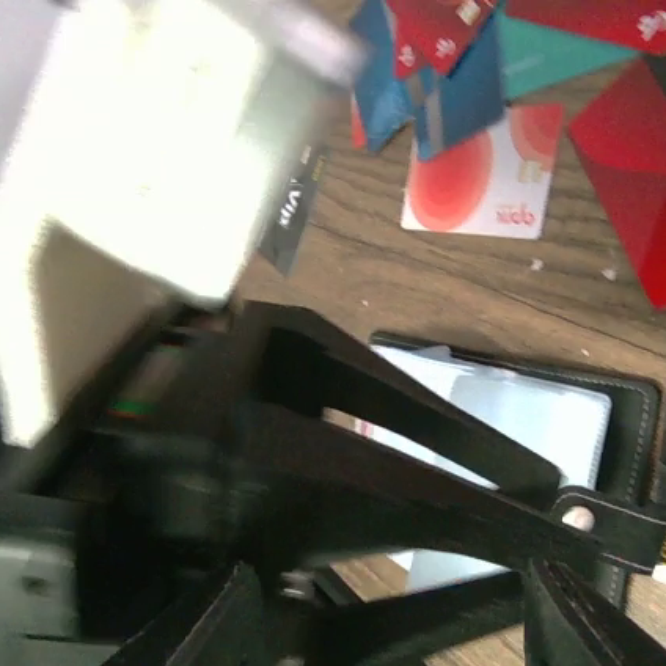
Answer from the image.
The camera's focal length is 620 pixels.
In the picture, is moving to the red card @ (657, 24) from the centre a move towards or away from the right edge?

towards

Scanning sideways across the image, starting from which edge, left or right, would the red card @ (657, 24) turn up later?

left

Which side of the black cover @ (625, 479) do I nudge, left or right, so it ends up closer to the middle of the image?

right

